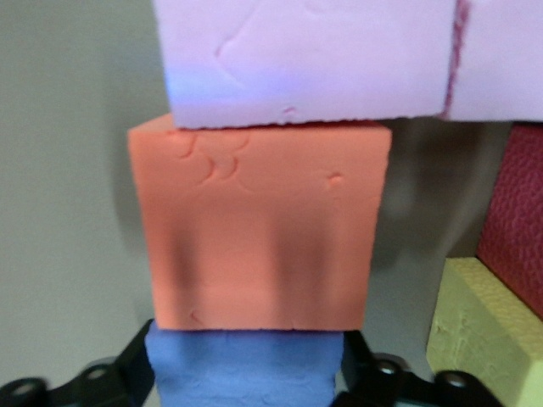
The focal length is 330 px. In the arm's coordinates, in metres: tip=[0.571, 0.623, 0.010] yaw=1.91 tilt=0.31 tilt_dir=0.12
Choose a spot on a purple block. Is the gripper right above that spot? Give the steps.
Purple block: at (246, 373)
Going straight down, the gripper lands at: (254, 310)
Offset right in the picture ≈ 0.004 m
Offset up in the picture ≈ 0.024 m, after correcting for the viewing angle (in raw pixels, the point is below the landing spot)
Picture right, in the arm's axes = (cos(yaw), sin(yaw)) = (cos(1.91), sin(1.91)) = (-0.333, 0.943)
Picture up, in the arm's axes = (-sin(yaw), cos(yaw)) = (-0.943, -0.333)
Move = offset right × picture right + offset up × picture up = 0.004 × (-0.333, 0.943) + 0.024 × (-0.943, -0.333) = (-0.024, -0.004) m
Goal = tip + move = (0.571, 0.623) + (-0.024, -0.004) = (0.547, 0.619) m
Distance to move = √((-0.024)² + (-0.004)²) = 0.024 m
Lined up (within 0.02 m)? 0.024 ≥ 0.02, so no
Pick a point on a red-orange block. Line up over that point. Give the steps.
Red-orange block: at (259, 225)
Going straight down, the gripper lands at: (254, 310)
Offset right in the picture ≈ 0.011 m
Offset up in the picture ≈ 0.081 m
Picture right, in the arm's axes = (cos(yaw), sin(yaw)) = (cos(1.91), sin(1.91)) = (-0.333, 0.943)
Picture up, in the arm's axes = (-sin(yaw), cos(yaw)) = (-0.943, -0.333)
Move = offset right × picture right + offset up × picture up = 0.011 × (-0.333, 0.943) + 0.081 × (-0.943, -0.333) = (-0.080, -0.017) m
Goal = tip + move = (0.571, 0.623) + (-0.080, -0.017) = (0.491, 0.606) m
Distance to move = √((-0.080)² + (-0.017)²) = 0.082 m
Lined up before the move (within 0.02 m)? 0.082 ≥ 0.02, so no
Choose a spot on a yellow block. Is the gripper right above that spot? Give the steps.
Yellow block: at (484, 335)
Going straight down, the gripper lands at: (254, 310)
Offset right in the picture ≈ 0.093 m
Offset up in the picture ≈ 0.023 m, after correcting for the viewing angle (in raw pixels, the point is below the landing spot)
Picture right, in the arm's axes = (cos(yaw), sin(yaw)) = (cos(1.91), sin(1.91)) = (-0.333, 0.943)
Picture up, in the arm's axes = (-sin(yaw), cos(yaw)) = (-0.943, -0.333)
Move = offset right × picture right + offset up × picture up = 0.093 × (-0.333, 0.943) + 0.023 × (-0.943, -0.333) = (-0.053, 0.080) m
Goal = tip + move = (0.571, 0.623) + (-0.053, 0.080) = (0.518, 0.703) m
Distance to move = √((-0.053)² + 0.080²) = 0.096 m
Lined up (within 0.02 m)? 0.096 ≥ 0.02, so no
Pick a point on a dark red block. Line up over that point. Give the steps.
Dark red block: at (517, 216)
Going straight down, the gripper lands at: (254, 310)
Offset right in the picture ≈ 0.105 m
Offset up in the picture ≈ 0.065 m
Picture right, in the arm's axes = (cos(yaw), sin(yaw)) = (cos(1.91), sin(1.91)) = (-0.333, 0.943)
Picture up, in the arm's axes = (-sin(yaw), cos(yaw)) = (-0.943, -0.333)
Move = offset right × picture right + offset up × picture up = 0.105 × (-0.333, 0.943) + 0.065 × (-0.943, -0.333) = (-0.096, 0.077) m
Goal = tip + move = (0.571, 0.623) + (-0.096, 0.077) = (0.475, 0.700) m
Distance to move = √((-0.096)² + 0.077²) = 0.123 m
Lined up before the move (within 0.02 m)? 0.123 ≥ 0.02, so no
